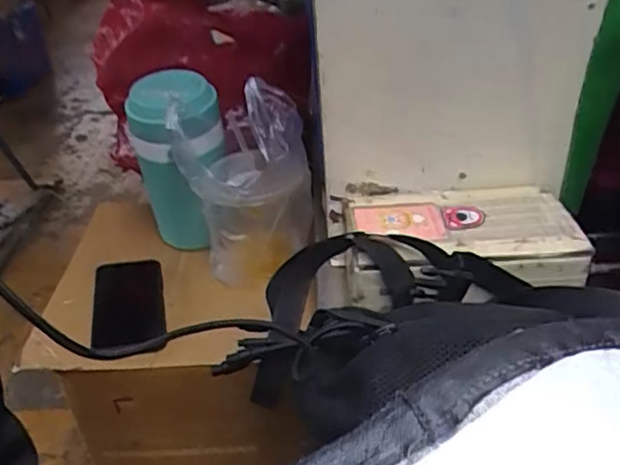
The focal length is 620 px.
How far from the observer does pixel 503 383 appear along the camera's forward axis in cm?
20.3

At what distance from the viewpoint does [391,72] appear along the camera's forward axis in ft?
1.404

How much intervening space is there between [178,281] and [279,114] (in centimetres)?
26.8

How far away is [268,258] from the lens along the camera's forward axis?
2.451 feet

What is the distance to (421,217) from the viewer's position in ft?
1.735

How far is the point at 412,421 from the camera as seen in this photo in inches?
7.77

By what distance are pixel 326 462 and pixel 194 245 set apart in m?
0.638

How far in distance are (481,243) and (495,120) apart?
10.5cm

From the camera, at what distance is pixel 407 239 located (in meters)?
0.492

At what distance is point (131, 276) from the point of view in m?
0.778

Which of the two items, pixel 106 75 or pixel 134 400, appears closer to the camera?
pixel 134 400

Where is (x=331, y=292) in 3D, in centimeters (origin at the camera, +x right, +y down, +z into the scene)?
(2.3, 6.5, 67.0)

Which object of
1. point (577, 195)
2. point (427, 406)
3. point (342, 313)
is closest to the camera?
point (427, 406)

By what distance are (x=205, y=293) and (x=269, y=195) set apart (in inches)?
6.97

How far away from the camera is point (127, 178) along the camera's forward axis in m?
2.315

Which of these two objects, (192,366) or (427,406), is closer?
(427,406)

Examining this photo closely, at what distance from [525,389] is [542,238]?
327 millimetres

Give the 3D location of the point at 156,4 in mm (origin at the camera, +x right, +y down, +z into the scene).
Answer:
(-193, -287, 779)

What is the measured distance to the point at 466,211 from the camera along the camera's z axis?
53.9 cm

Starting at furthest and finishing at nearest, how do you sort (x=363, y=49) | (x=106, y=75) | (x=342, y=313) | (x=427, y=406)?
1. (x=106, y=75)
2. (x=342, y=313)
3. (x=363, y=49)
4. (x=427, y=406)

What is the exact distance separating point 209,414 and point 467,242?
13.54 inches

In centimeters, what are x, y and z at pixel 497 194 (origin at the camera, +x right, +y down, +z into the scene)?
(17.2, -3.5, 56.6)
